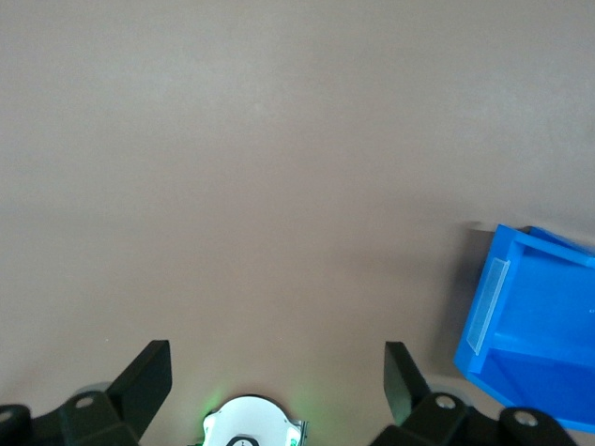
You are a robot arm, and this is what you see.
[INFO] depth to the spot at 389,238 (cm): 59
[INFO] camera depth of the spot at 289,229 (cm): 60
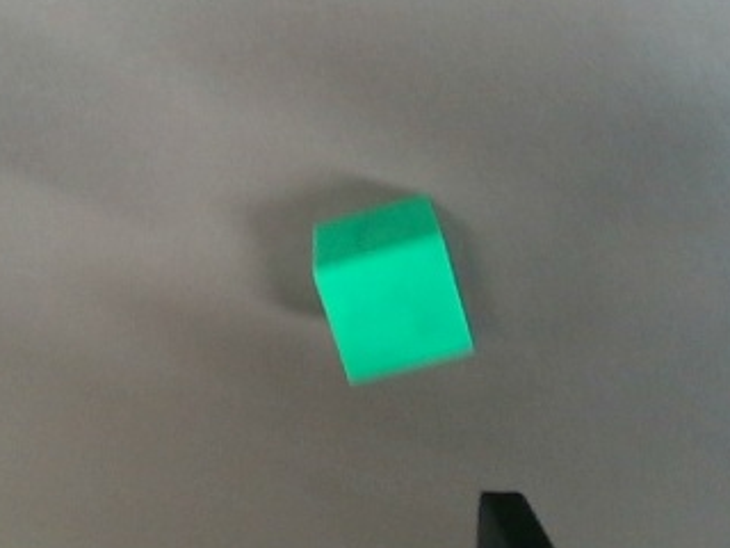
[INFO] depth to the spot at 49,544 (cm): 29
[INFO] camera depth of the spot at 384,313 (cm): 23
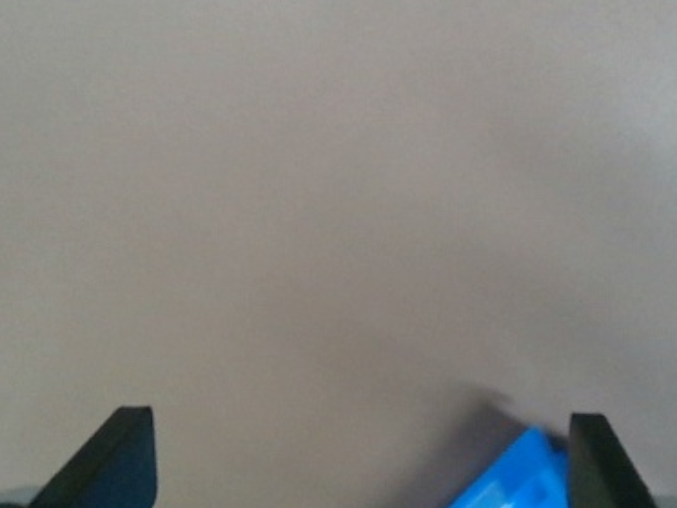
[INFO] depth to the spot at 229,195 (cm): 54
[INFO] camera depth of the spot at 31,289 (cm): 59
